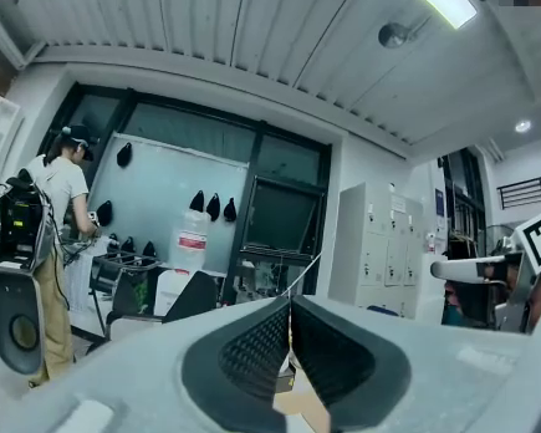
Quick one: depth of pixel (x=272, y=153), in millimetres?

2281 millimetres.

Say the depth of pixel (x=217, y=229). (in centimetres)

Its depth is about 194.2 centimetres.

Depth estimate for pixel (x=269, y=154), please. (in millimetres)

I'd estimate 2269 millimetres.

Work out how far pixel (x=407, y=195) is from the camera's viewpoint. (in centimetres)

About 228.5 centimetres from the camera.

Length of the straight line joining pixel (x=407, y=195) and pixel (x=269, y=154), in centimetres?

I'd say 205.0 centimetres.

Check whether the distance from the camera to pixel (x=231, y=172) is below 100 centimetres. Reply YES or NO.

NO.

